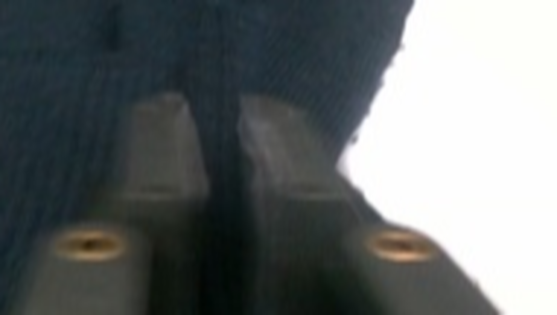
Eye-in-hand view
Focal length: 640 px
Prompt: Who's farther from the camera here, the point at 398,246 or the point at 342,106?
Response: the point at 342,106

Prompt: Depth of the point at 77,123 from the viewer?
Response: 153 millimeters

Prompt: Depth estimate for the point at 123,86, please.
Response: 162 millimeters

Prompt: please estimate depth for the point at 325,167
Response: 91 millimeters

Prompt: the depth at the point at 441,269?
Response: 73 millimeters

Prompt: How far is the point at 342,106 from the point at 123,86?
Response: 56 millimeters

